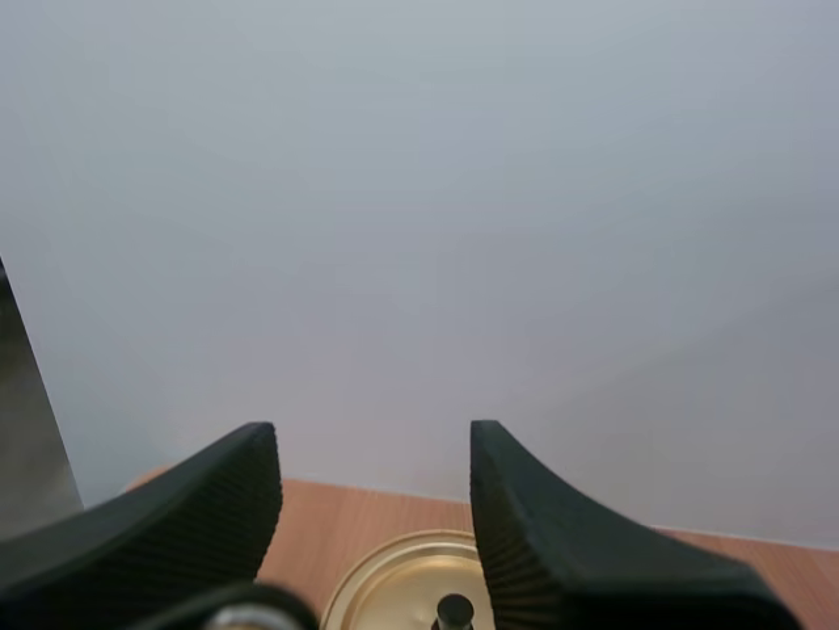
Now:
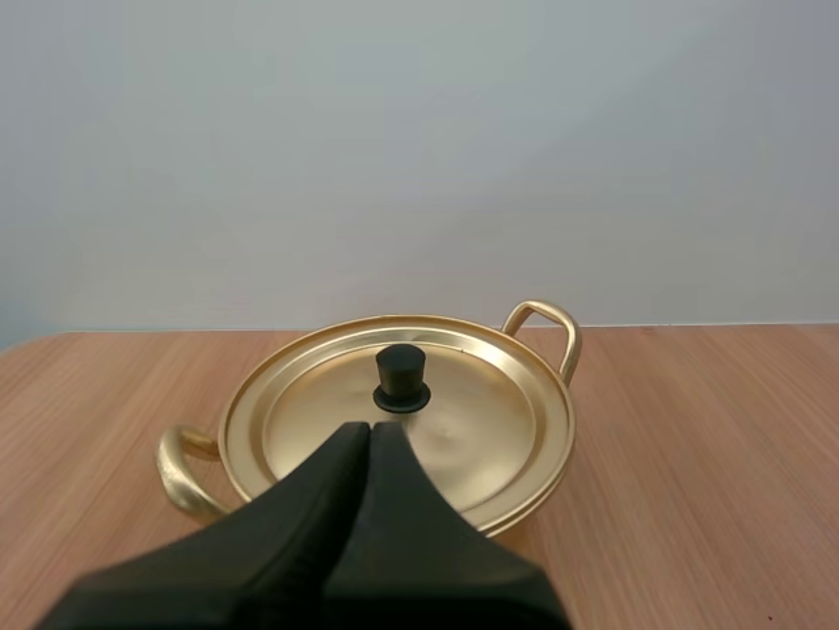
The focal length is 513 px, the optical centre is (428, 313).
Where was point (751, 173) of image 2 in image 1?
[767, 426]
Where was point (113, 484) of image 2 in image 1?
out of view
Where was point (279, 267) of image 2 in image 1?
[359, 443]
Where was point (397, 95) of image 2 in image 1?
[472, 339]
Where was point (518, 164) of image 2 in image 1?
[565, 397]
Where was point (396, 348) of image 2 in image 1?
[452, 599]
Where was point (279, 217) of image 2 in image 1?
[365, 409]
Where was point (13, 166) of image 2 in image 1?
[171, 350]
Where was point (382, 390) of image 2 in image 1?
[438, 628]
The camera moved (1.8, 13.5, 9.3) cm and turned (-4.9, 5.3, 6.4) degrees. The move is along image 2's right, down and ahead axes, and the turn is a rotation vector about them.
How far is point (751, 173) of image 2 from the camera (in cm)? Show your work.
Same point in image 1: (767, 426)
Lens distortion: small
With the camera's turn undone = (767, 426) rotated by (4.9, -5.3, -6.4) degrees = (706, 343)
Disparity in y = 343 - 173 = 170 px
Pixels from centre = 343 - 313 = 30 px
Depth = (focal length × move down - pixels from centre × move ahead) / disparity = (513 × 13.5 - 30 × 9.3) / 170 = (6925.5 - 279) / 170 = 6646.5 / 170 = 39.1 cm
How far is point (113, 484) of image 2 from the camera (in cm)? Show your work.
Same point in image 1: out of view, so can't triangulate
Estimated depth ≈ 29.8 cm
